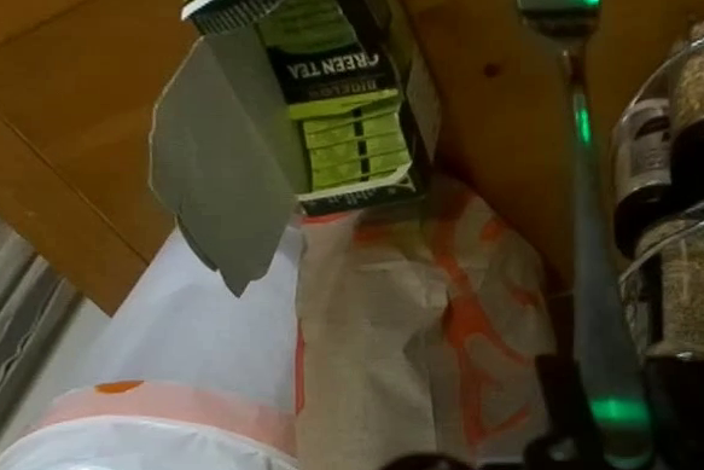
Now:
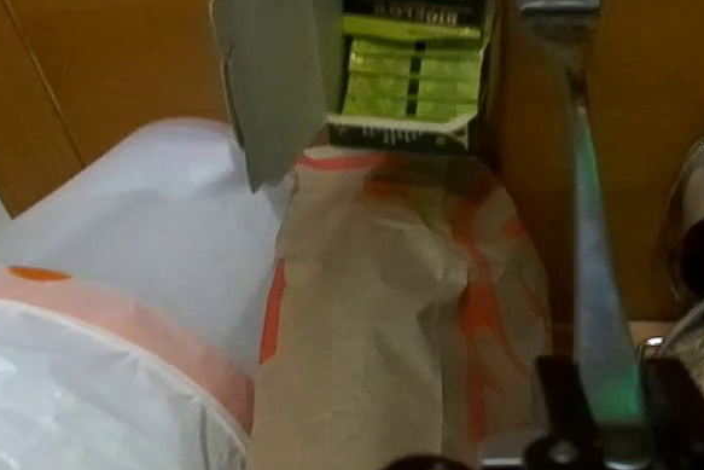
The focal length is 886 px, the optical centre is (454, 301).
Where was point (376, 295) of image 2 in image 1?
[368, 339]
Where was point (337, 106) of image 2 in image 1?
[305, 183]
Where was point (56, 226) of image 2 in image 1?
[125, 340]
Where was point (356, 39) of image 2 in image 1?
[305, 122]
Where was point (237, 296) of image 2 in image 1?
[277, 355]
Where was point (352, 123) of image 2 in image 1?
[318, 197]
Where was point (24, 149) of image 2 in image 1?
[98, 263]
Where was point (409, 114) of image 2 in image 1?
[365, 172]
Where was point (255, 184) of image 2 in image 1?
[237, 289]
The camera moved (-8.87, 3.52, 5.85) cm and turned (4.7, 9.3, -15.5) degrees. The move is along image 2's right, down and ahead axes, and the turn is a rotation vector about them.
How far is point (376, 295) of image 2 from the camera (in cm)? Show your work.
Match in image 1: (368, 339)
Lens distortion: small
Without the rotation = (368, 339) rotated by (-4.7, -9.3, 15.5) degrees = (203, 369)
Parallax in x = 203 - 376 = -173 px
Pixels from centre = 203 - 454 = -251 px
Depth = (focal length * move right - pixels from centre * move ahead) / parallax = (886 * (-8.87) - (-251) * 5.85) / (-173) = (-7858.82 - (-1468.35)) / (-173) = -6390.47 / (-173) = 36.9 cm
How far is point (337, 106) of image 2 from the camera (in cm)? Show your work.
Match in image 1: (305, 183)
Lens distortion: small
Without the rotation = (305, 183) rotated by (-4.7, -9.3, 15.5) degrees = (184, 196)
Parallax in x = 184 - 337 = -153 px
Pixels from centre = 184 - 454 = -270 px
Depth = (focal length * move right - pixels from centre * move ahead) / parallax = (886 * (-8.87) - (-270) * 5.85) / (-153) = (-7858.82 - (-1579.5)) / (-153) = -6279.32 / (-153) = 41.0 cm
